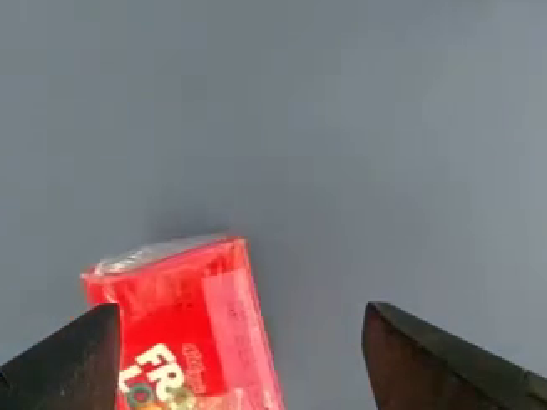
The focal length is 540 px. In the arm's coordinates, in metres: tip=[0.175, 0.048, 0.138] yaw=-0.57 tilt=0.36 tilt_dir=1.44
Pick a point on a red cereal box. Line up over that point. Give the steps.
Red cereal box: at (201, 409)
Spot straight below the gripper: (265, 304)
Error right in the image ~ -0.016 m
Error up in the image ~ -0.028 m
Image right, in the arm's axes = (cos(yaw), sin(yaw)) = (cos(-0.57), sin(-0.57)) = (0.842, -0.540)
Image up, in the arm's axes = (-sin(yaw), cos(yaw)) = (0.540, 0.842)
Move = error right * image right + error up * image up = -0.016 * (0.842, -0.540) + (-0.028) * (0.540, 0.842) = (-0.029, -0.015) m
Target = tip + move = (0.175, 0.048) + (-0.029, -0.015) = (0.146, 0.033) m
Distance to move = sqrt((-0.029)**2 + (-0.015)**2) = 0.033 m
Lined up before moving (within 0.02 m)? 0.033 >= 0.02, so no
